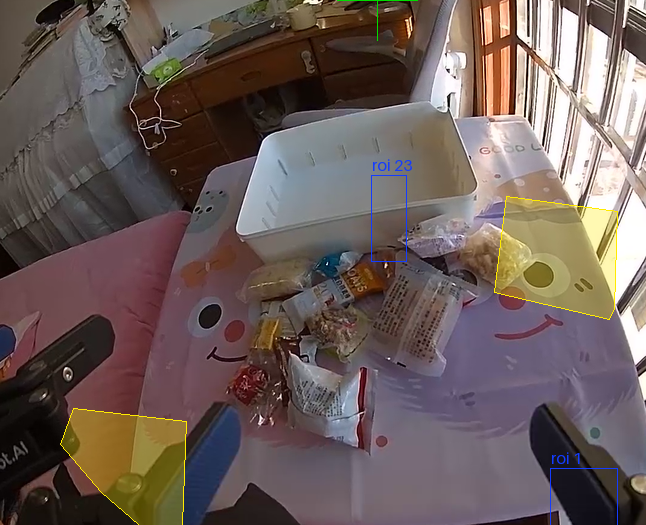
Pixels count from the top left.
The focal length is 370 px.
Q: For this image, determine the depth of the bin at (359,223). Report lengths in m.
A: 0.449 meters
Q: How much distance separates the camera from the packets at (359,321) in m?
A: 0.414 meters
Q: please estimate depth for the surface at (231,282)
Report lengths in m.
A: 0.559 meters
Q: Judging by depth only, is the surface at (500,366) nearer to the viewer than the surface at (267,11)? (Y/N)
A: Y
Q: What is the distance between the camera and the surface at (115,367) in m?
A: 0.730 meters
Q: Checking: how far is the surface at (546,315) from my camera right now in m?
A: 0.369 meters
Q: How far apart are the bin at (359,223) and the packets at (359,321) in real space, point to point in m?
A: 0.120 meters
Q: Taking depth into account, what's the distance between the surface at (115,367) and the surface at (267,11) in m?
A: 1.612 meters
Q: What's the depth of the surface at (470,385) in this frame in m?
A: 0.354 meters
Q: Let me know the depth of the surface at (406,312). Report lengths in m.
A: 0.380 meters
